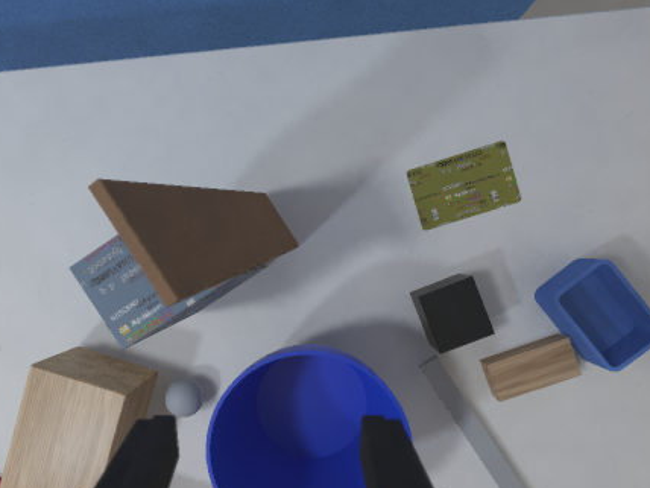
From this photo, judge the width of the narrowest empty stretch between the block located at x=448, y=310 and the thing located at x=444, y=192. 4.4 cm
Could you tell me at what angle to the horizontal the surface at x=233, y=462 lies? 81°
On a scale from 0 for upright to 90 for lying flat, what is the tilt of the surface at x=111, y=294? 90°
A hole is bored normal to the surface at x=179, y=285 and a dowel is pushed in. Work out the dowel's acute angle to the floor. 11°
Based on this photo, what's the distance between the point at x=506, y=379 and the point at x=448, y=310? 8.3 cm
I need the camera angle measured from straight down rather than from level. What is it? 1°
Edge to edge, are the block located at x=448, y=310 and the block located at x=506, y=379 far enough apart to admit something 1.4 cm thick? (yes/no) yes
